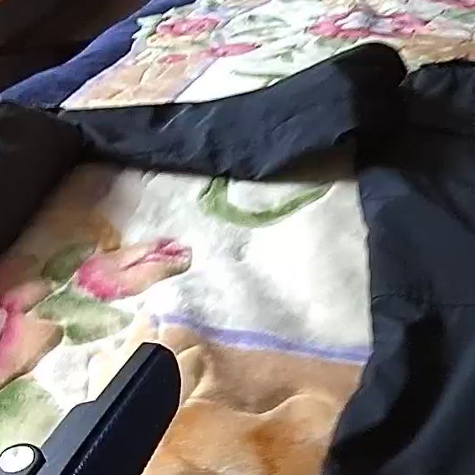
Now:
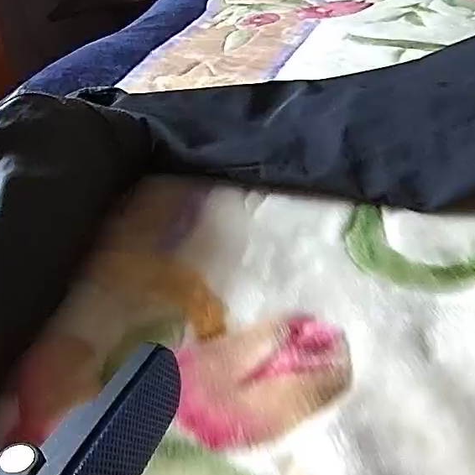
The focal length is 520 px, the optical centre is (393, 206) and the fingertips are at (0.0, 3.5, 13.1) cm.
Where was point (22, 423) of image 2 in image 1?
out of view
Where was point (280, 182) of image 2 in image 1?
[165, 165]
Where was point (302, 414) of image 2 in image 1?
[155, 280]
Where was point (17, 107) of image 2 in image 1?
out of view
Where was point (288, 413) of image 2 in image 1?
[147, 280]
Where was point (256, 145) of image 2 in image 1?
[151, 142]
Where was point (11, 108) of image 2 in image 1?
out of view
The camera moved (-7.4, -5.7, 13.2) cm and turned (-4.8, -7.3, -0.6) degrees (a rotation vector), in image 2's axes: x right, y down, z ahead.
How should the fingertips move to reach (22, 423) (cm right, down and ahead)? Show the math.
In image 1: out of view, so can't triangulate
Estimated depth ≈ 16.4 cm
Right of the camera ≈ -15.7 cm
Down from the camera ≈ 9.2 cm
Offset = (right, down, depth) − fingertips = (-15.7, 9.2, 16.4) − (0.0, 3.5, 13.1) = (-15.7, 5.7, 3.3) cm
Between the fingers? no
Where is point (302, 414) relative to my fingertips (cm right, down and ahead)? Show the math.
In image 1: (155, 280)
Lens distortion: noticeable, but triangulation still works here
Without the rotation = (155, 280) rotated by (4.8, 7.3, 0.6) degrees = (232, 231)
Parallax in y = 231 − 414 = -183 px
Pixels from centre = 231 − 206 = 25 px
Depth = (focal length × move down − pixels from centre × move ahead) / parallax = (520 × (-5.7) − 25 × 13.2) / (-183) = (-2964 − 330) / (-183) = -3294 / (-183) = 18.0 cm
Right of the camera ≈ -3.4 cm
Down from the camera ≈ 7.7 cm
Offset = (right, down, depth) − fingertips = (-3.4, 7.7, 18.0) − (0.0, 3.5, 13.1) = (-3.4, 4.2, 4.9) cm
Between the fingers? no
